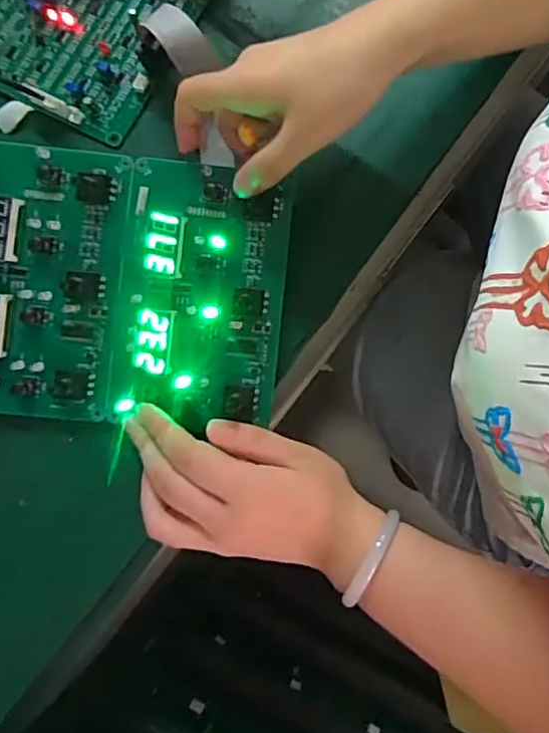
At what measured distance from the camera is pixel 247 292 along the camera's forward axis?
1.186 ft

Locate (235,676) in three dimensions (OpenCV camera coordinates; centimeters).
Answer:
(-2.8, 31.2, 68.5)

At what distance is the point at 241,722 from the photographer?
62.1 centimetres

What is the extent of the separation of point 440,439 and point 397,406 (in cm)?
5.2

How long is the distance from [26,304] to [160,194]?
105 millimetres

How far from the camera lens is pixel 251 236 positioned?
36.1 centimetres

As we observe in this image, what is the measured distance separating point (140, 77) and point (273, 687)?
0.632m

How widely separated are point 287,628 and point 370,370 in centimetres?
40.5

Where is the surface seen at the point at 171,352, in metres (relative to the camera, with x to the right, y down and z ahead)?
(-0.059, -0.014, 0.372)

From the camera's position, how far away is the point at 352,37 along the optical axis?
0.272 m

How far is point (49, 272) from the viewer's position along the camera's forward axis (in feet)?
1.255

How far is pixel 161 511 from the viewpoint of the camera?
37.2 centimetres

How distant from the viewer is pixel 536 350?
238 millimetres

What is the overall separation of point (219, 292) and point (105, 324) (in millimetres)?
74

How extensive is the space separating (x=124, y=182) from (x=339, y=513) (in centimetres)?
24.5

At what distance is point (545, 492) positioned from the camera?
24.1 cm

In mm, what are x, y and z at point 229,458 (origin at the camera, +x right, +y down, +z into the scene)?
(-22, 48, 361)

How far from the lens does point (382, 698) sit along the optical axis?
0.756 meters
